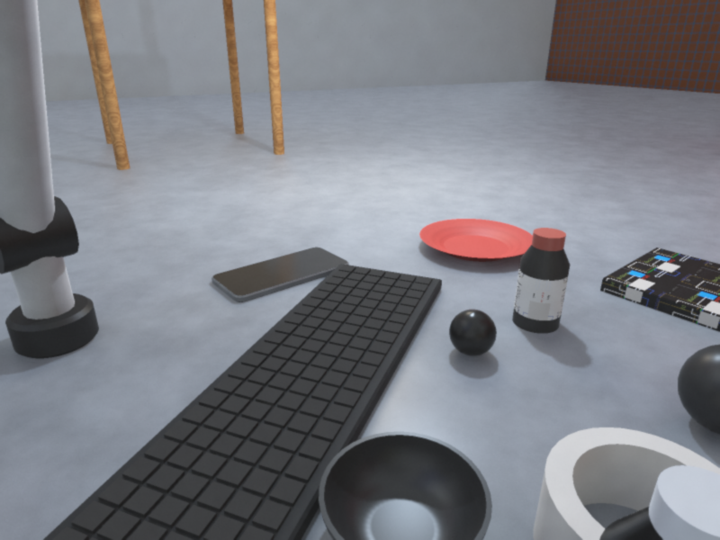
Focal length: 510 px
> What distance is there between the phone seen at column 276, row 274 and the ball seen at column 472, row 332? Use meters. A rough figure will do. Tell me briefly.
Around 0.27 meters.
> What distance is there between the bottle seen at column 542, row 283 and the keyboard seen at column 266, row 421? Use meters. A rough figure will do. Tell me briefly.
Around 0.29 meters.
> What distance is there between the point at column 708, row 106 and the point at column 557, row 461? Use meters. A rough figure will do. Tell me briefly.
Around 2.71 meters.
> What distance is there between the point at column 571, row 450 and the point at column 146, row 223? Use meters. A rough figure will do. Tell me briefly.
Around 0.73 meters.
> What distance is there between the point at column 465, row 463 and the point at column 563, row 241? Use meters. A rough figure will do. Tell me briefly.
Around 0.26 meters.
